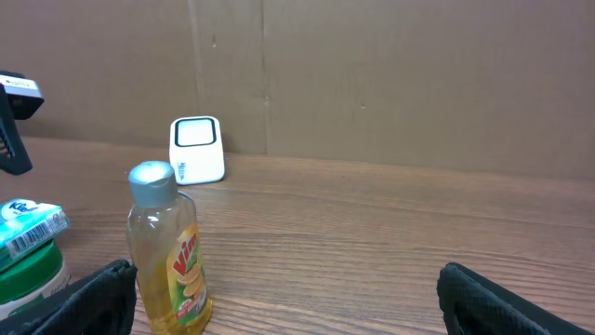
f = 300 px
If the arm must stay on the far side of the teal packet at (33, 221) from the yellow bottle at (162, 235), which side of the teal packet at (33, 221) should it be on, right or left?
left
If this photo were flipped top to bottom, which half would the yellow bottle at (162, 235) appear in, right or left?
left
Which of the green-lidded jar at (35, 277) or the teal packet at (33, 221) survives longer if the picture is cropped downward from its top?
the green-lidded jar
Which way should the wrist camera pan, left or right, to bring the green-lidded jar to the middle of the image?
left
Swinging the camera left or right: which one points it more away from the green-lidded jar?
right
